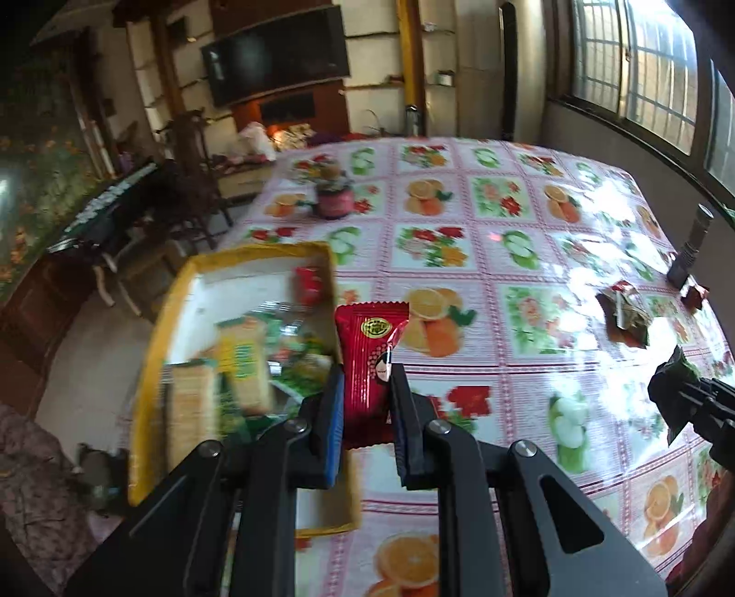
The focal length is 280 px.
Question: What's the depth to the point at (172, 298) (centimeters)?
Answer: About 26.5 centimeters.

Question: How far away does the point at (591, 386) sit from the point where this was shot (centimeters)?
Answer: Roughly 19.9 centimeters from the viewpoint.

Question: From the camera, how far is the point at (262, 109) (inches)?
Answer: It's 77.7 inches away.

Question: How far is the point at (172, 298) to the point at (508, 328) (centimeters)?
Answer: roughly 36.3 centimeters

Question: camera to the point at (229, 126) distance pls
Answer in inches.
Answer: It's about 82.0 inches away.

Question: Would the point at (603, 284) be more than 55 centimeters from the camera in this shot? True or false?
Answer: false

